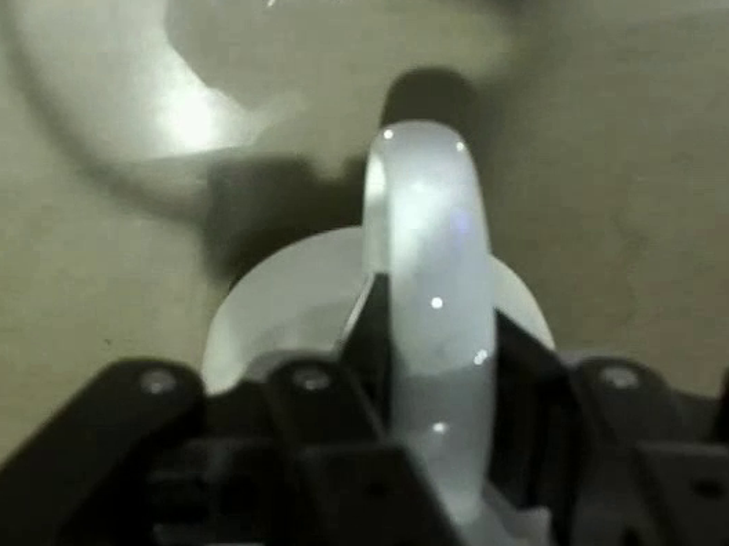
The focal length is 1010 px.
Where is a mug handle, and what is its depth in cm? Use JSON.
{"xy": [423, 186], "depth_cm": 15.3}
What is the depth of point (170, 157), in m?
0.231
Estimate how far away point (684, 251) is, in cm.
23.7
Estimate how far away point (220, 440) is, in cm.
12.2
